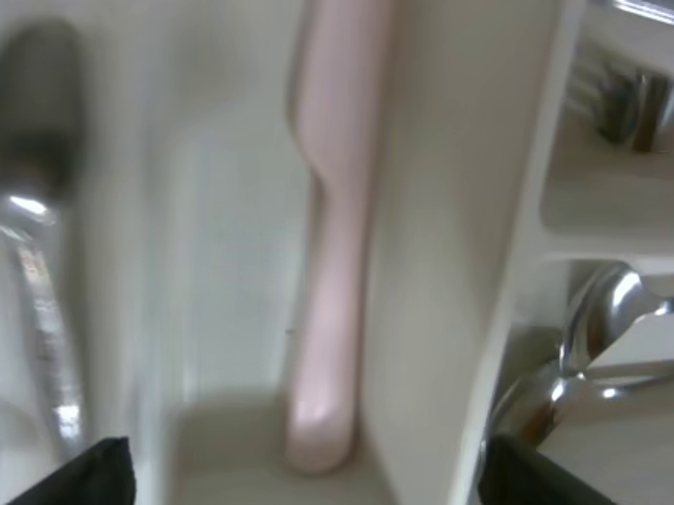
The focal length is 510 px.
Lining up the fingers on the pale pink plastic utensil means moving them 0.01 m to the right and 0.06 m up.
